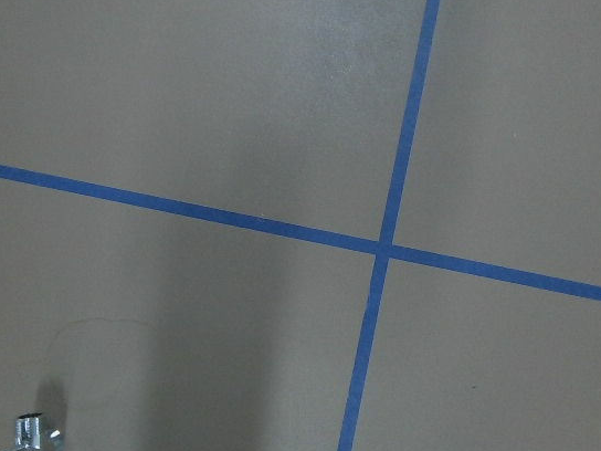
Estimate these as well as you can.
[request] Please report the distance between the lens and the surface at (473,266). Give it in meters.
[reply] 0.390 m.
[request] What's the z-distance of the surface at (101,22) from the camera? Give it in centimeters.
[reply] 39.9 cm.
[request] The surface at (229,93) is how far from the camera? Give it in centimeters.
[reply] 39.6 cm.
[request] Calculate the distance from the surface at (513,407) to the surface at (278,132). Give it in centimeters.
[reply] 26.9 cm.
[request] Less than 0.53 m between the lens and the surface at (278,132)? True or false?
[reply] True.
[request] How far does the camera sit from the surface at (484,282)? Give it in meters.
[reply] 0.389 m.
